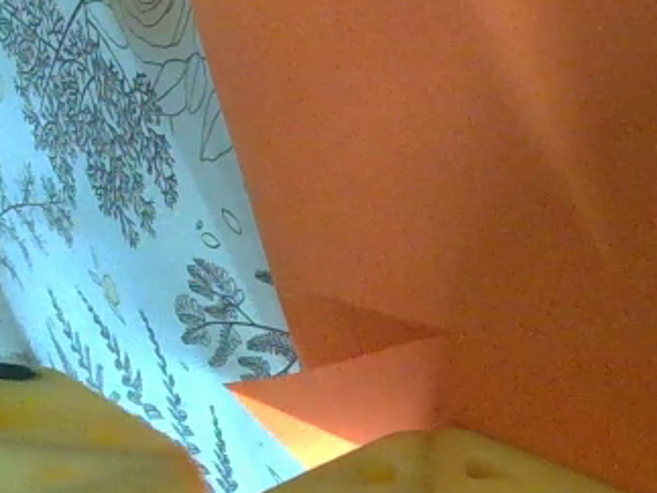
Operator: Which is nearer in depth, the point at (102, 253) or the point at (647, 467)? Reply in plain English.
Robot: Looking at the point at (102, 253) and the point at (647, 467), the camera sits closer to the point at (647, 467).
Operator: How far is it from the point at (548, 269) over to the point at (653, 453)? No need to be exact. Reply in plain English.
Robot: The distance of the point at (548, 269) from the point at (653, 453) is about 2 centimetres.
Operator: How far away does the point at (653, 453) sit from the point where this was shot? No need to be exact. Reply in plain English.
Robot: Along the camera's viewing axis, the point at (653, 453) is 7 centimetres out.
